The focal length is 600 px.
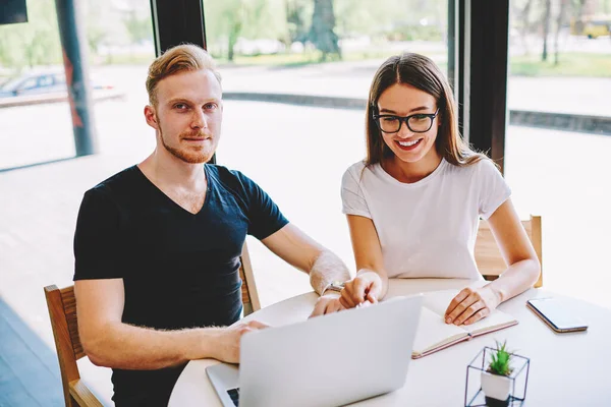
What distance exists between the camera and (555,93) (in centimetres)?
277

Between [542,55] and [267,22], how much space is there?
4.10 ft

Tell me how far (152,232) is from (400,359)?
778mm

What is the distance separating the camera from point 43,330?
8.79 ft

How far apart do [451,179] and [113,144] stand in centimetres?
143

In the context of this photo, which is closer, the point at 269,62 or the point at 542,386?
the point at 542,386

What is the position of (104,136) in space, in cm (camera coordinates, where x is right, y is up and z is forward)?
(-84, 28, 248)

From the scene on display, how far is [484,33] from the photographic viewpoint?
8.70ft

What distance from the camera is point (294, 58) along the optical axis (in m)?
2.70

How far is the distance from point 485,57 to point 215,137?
1.53 metres

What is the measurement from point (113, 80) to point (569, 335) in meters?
1.92

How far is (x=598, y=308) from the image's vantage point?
4.79 feet

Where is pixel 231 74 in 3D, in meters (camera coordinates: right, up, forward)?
(-0.32, 0.57, 2.61)

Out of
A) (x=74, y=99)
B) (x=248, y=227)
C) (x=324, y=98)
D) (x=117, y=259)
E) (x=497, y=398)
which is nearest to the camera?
(x=497, y=398)

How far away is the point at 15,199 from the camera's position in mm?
2477

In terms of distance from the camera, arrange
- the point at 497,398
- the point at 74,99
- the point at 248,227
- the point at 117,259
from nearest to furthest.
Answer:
the point at 497,398
the point at 117,259
the point at 248,227
the point at 74,99

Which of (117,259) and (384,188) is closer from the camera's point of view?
(117,259)

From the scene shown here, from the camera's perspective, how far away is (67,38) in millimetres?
2324

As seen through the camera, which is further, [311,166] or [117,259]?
[311,166]

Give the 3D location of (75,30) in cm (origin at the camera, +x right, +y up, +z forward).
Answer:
(-90, 68, 233)

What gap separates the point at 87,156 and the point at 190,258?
3.70 ft

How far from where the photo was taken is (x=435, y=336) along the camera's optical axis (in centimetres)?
132

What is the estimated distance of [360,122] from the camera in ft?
9.98
